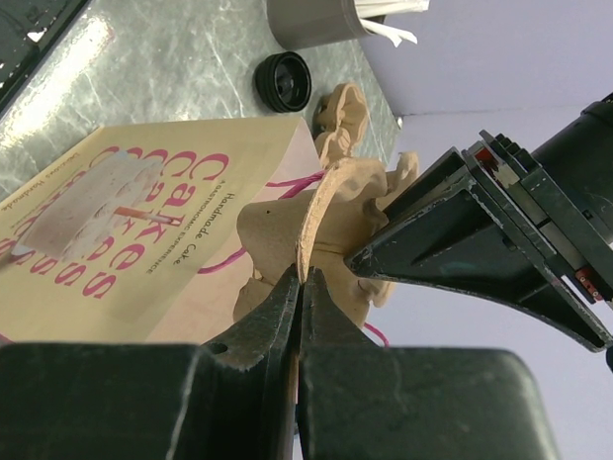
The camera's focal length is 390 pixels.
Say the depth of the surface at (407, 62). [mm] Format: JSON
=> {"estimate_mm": 892}
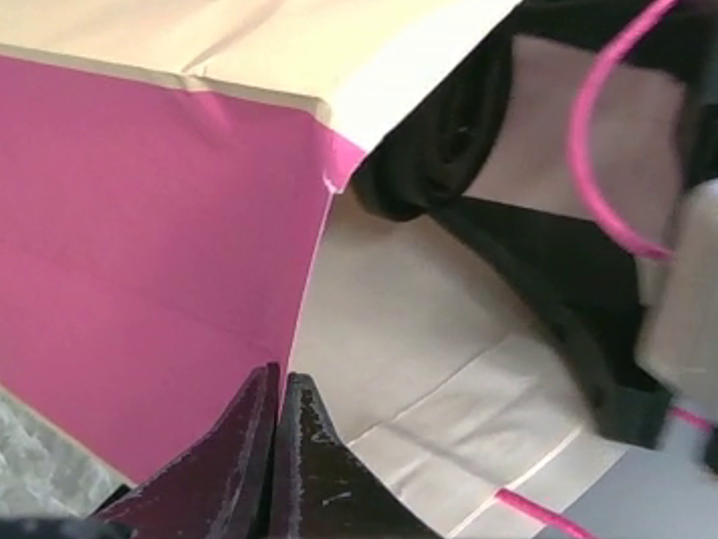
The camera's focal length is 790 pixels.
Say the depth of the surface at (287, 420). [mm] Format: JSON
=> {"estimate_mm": 114}
